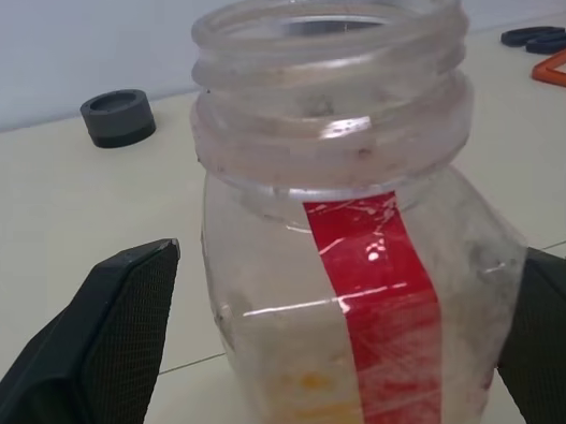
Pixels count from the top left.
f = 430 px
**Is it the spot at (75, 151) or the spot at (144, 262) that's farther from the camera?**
The spot at (75, 151) is further away.

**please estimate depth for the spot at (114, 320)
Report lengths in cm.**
It's about 6.7 cm away.

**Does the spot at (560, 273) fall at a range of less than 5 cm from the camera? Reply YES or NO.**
NO

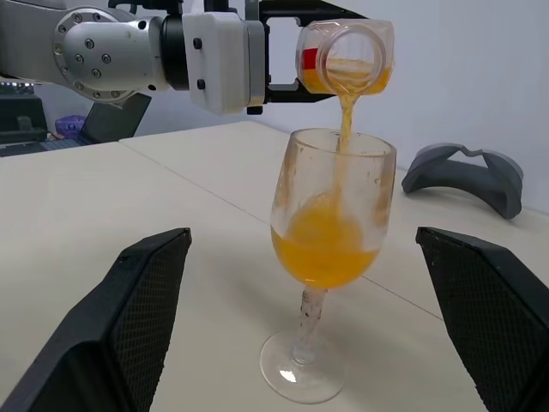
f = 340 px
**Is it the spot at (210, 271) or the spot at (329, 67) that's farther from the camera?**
The spot at (210, 271) is further away.

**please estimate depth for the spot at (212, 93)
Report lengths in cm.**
It's about 19.2 cm away.

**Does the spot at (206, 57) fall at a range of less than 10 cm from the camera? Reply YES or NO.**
NO

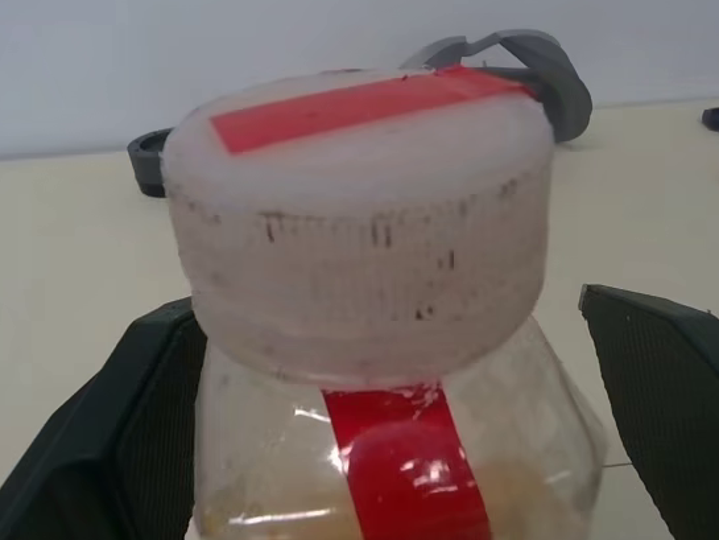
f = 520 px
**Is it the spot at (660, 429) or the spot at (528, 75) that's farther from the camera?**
The spot at (528, 75) is further away.

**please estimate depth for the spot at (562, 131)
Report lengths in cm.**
It's about 41.4 cm away.

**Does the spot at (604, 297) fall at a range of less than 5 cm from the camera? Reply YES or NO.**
NO

